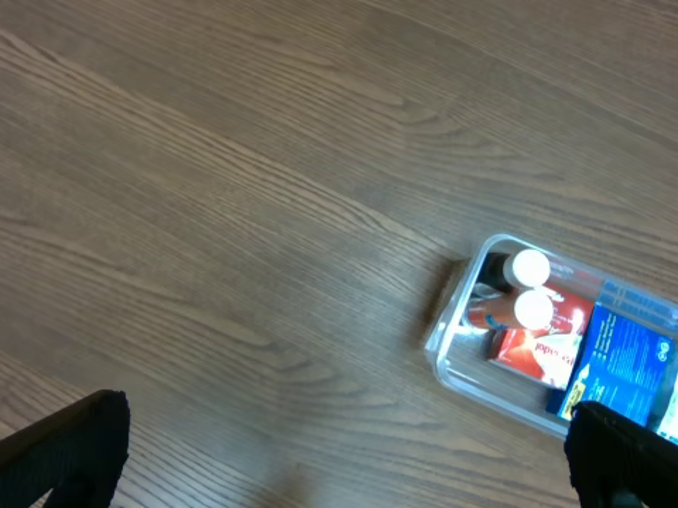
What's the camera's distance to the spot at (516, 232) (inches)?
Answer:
It's about 18.4 in away.
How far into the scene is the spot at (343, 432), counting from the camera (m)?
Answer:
The depth is 0.437 m.
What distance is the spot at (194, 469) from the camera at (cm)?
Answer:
42.9 cm, roughly.
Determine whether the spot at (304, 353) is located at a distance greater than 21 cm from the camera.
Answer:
yes
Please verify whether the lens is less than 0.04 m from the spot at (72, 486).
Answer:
no
